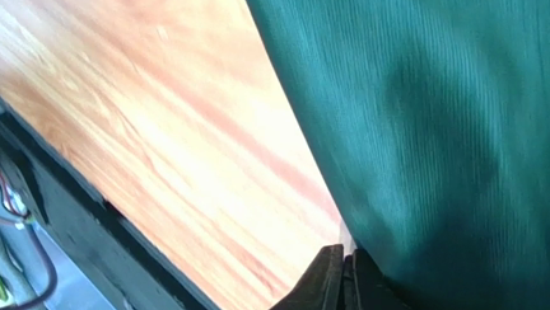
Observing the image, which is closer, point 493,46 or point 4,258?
point 493,46

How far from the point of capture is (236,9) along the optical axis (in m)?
0.14

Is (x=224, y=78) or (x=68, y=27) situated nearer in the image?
(x=224, y=78)

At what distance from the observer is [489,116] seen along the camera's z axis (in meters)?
0.09

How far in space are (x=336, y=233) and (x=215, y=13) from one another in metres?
0.07

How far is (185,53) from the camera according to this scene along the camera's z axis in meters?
0.17

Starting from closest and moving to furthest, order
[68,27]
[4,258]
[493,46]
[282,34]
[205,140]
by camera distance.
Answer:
[493,46] < [282,34] < [205,140] < [68,27] < [4,258]

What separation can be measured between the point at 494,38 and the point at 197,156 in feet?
0.42

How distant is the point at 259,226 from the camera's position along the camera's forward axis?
0.620 ft

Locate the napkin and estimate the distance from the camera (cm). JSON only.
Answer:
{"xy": [525, 83], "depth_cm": 8.5}

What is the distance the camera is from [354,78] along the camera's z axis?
115mm

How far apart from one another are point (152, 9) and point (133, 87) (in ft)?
0.16

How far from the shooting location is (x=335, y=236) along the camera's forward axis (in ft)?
0.51

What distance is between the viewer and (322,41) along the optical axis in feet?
0.39

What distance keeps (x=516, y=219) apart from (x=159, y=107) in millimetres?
139

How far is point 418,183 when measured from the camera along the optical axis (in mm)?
112

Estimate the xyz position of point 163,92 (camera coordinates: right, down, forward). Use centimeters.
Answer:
(-3.7, -2.1, 19.4)

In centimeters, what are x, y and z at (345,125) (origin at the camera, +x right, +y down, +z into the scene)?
(1.6, -0.7, 12.3)
